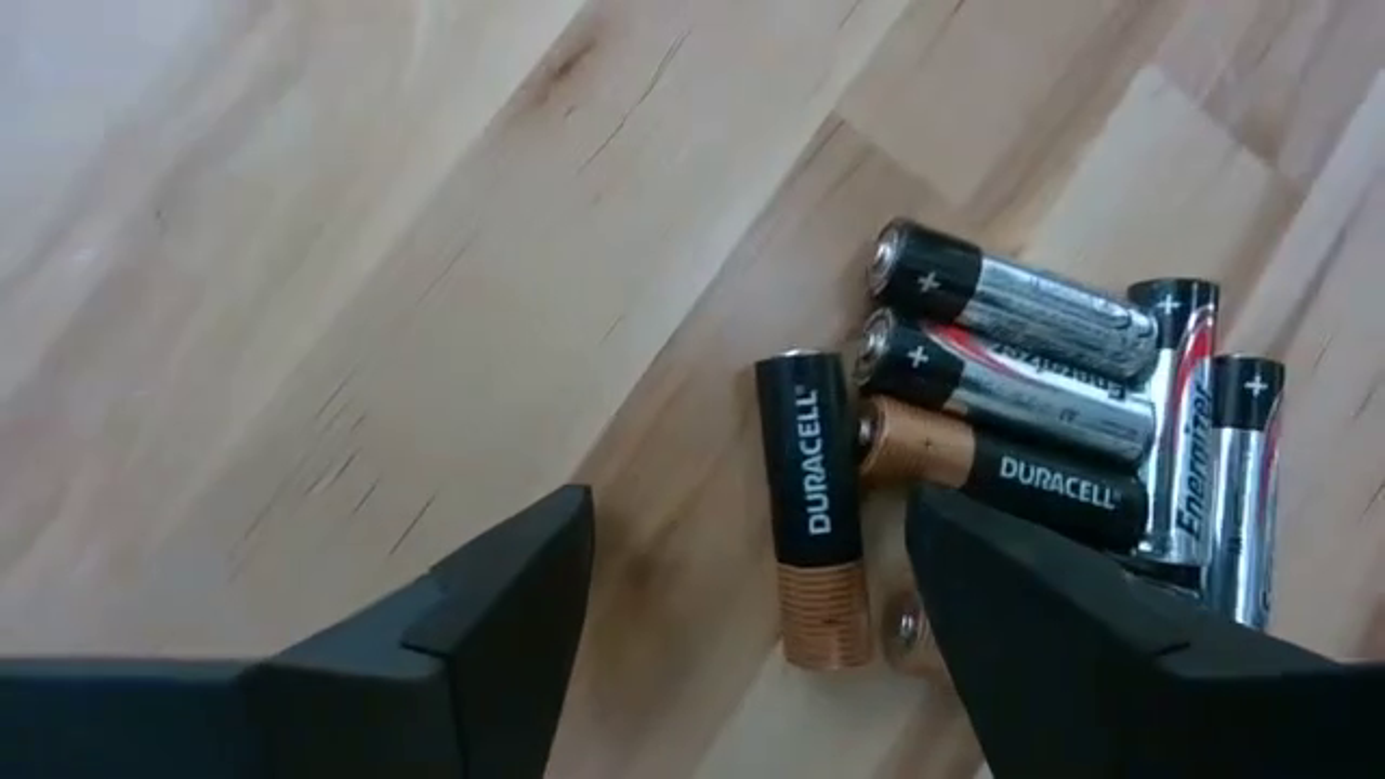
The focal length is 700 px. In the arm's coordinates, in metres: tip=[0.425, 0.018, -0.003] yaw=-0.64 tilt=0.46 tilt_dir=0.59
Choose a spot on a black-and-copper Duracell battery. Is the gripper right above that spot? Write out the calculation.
Black-and-copper Duracell battery: pixel (801, 379)
Going straight down, the gripper lands at: (761, 517)
Offset right in the image ≈ 0.004 m
Offset up in the image ≈ 0.021 m
Image right, in the arm's axes = (cos(yaw), sin(yaw)) = (cos(-0.64), sin(-0.64)) = (0.802, -0.597)
Image up, in the arm's axes = (-sin(yaw), cos(yaw)) = (0.597, 0.802)
Move = offset right * image right + offset up * image up = 0.004 * (0.802, -0.597) + 0.021 * (0.597, 0.802) = (0.016, 0.014) m
Goal = tip + move = (0.425, 0.018) + (0.016, 0.014) = (0.441, 0.032) m
Distance to move = sqrt(0.016^2 + 0.014^2) = 0.021 m
Lined up (within 0.02 m)? 0.021 >= 0.02, so no
